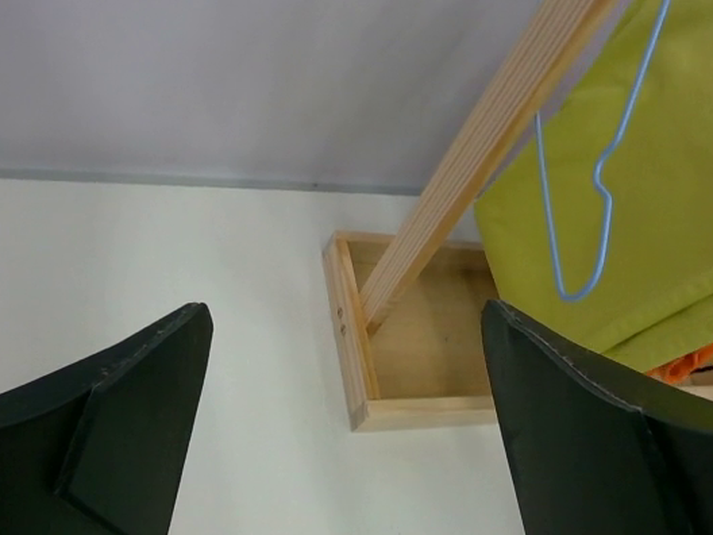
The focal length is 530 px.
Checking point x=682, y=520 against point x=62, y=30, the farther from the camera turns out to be point x=62, y=30.
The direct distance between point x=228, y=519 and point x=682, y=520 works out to 48.1 cm.
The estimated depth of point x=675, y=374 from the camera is 50.9 cm.
